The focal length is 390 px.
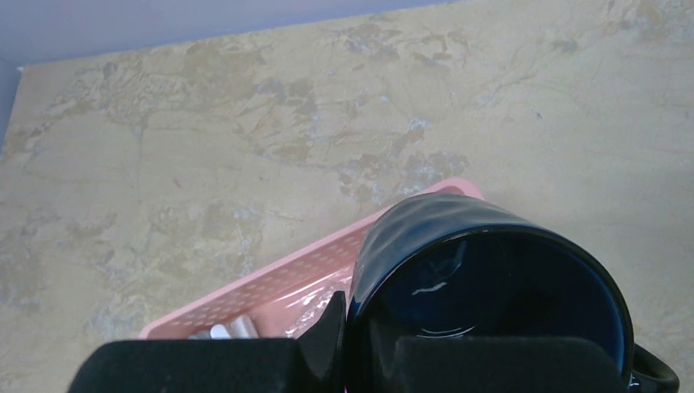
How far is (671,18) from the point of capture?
0.351m

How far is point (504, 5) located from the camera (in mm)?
400

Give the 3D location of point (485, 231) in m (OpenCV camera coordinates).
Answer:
(0.039, 0.010, 0.109)

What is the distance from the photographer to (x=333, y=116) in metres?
0.419

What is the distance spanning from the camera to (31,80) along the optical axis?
564mm

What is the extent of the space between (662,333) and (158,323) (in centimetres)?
40.0

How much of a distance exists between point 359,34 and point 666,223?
0.348 meters

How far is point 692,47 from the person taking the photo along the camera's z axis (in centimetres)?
33.9

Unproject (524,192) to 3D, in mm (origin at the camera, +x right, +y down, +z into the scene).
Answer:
(161, -4, 347)

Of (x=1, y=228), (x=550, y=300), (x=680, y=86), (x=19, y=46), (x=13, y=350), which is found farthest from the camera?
(x=19, y=46)

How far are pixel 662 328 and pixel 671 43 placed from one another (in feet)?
0.840

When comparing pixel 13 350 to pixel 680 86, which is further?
pixel 13 350

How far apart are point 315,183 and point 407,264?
300 mm

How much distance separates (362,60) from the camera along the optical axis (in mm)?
428

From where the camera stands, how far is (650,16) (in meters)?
0.357

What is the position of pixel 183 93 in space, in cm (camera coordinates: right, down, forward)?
(-19.8, -12.5, 48.4)

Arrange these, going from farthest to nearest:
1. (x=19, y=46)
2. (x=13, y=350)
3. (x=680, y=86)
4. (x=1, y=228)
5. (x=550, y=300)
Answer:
(x=19, y=46), (x=1, y=228), (x=13, y=350), (x=680, y=86), (x=550, y=300)

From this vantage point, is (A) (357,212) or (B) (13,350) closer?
(A) (357,212)

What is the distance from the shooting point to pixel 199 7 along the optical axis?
17.81 inches

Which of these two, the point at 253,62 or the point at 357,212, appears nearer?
the point at 357,212

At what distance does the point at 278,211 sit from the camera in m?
0.408

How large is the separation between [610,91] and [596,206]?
112 millimetres

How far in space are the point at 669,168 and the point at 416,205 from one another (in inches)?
11.66
